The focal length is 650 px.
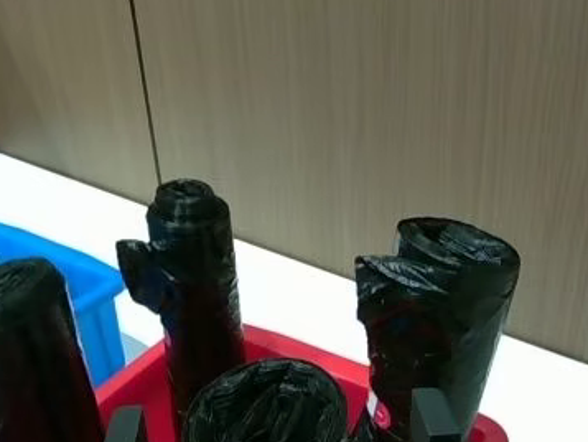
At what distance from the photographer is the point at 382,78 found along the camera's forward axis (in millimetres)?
441

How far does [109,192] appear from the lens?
71.2 centimetres

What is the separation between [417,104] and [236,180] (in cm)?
19.8

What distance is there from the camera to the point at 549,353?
0.442 metres

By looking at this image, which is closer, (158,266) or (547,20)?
(158,266)

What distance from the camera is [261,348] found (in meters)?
0.345

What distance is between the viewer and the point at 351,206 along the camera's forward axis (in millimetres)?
502

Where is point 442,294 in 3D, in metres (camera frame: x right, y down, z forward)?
(0.051, 0.025, 0.228)

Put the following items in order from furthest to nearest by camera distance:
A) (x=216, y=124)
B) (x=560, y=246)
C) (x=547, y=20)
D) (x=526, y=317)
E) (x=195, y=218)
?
(x=216, y=124), (x=526, y=317), (x=560, y=246), (x=547, y=20), (x=195, y=218)

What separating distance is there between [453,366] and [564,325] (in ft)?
0.744

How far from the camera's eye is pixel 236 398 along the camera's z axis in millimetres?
173

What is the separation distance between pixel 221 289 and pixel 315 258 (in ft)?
0.844

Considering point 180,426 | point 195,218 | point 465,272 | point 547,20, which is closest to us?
point 465,272

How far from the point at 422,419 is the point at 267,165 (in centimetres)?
40.5

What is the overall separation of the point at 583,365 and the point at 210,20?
1.222 feet

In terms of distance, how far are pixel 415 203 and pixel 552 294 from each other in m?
0.107

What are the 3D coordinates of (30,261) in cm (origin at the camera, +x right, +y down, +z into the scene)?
(-9.7, 1.5, 23.4)

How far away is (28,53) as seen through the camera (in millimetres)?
707

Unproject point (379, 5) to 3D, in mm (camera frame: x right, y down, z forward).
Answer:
(55, -139, 421)

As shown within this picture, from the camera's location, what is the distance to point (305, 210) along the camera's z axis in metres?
0.535

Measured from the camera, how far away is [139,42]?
1.920 feet

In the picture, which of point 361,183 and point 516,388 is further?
point 361,183
